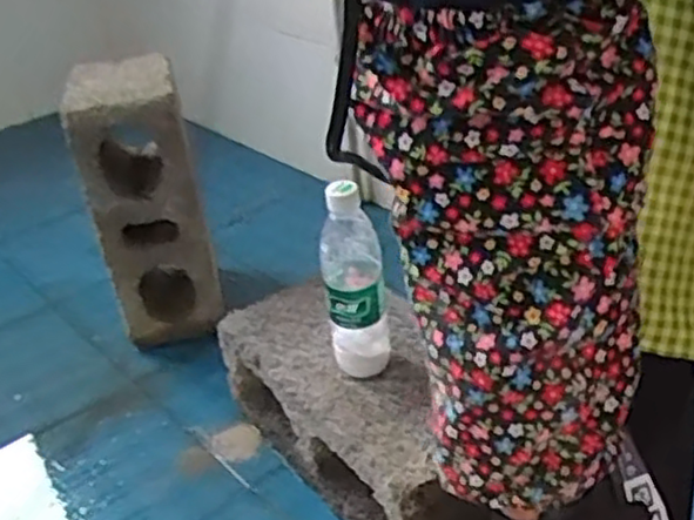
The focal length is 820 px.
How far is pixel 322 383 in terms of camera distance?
899mm

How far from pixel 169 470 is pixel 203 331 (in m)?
0.274

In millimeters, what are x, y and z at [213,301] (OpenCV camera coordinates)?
(-202, 62, 1245)

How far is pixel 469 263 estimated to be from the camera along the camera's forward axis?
0.337 m

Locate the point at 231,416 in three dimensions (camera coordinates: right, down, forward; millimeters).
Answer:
(-149, 203, 1066)

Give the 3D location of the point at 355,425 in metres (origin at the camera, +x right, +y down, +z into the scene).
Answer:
(0.009, 0.170, 0.842)

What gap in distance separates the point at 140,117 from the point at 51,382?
1.341ft

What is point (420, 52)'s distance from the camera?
29.6 centimetres

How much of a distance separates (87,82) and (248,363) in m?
0.463

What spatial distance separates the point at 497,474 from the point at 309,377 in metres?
0.544

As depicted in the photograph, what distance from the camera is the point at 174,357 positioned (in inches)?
47.82

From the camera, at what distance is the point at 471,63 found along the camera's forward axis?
0.283m

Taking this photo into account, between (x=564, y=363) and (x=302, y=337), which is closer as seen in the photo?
(x=564, y=363)

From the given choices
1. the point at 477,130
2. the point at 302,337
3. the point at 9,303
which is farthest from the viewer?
the point at 9,303

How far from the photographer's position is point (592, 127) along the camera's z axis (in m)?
0.301

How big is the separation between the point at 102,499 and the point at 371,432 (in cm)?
37.0

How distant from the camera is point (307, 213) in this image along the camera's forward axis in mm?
1534

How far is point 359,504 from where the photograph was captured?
89.3 cm

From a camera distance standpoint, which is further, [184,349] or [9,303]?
[9,303]

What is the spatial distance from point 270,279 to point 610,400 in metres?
1.103

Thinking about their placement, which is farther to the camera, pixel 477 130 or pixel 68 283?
pixel 68 283

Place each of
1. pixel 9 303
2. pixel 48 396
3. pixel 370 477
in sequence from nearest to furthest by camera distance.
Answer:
pixel 370 477
pixel 48 396
pixel 9 303

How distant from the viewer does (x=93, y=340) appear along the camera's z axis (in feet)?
4.155
